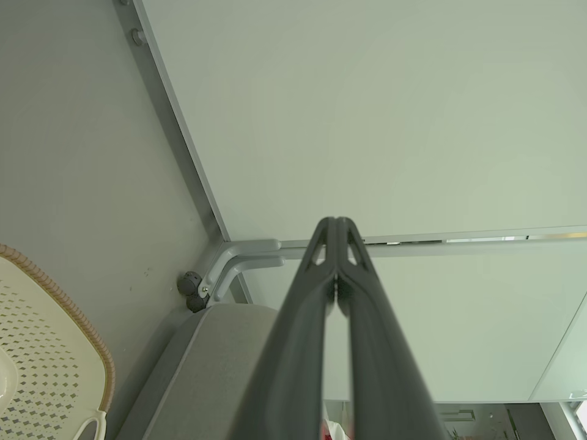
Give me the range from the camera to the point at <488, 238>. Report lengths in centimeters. 83.3 centimeters.
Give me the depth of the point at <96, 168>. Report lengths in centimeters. 62.0 centimeters.
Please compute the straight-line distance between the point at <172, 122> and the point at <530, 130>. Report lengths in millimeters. 910 millimeters.
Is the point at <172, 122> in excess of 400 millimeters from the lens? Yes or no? Yes.
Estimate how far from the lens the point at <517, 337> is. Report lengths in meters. 1.051 meters.
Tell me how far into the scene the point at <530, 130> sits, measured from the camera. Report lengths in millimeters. 634 millimeters.
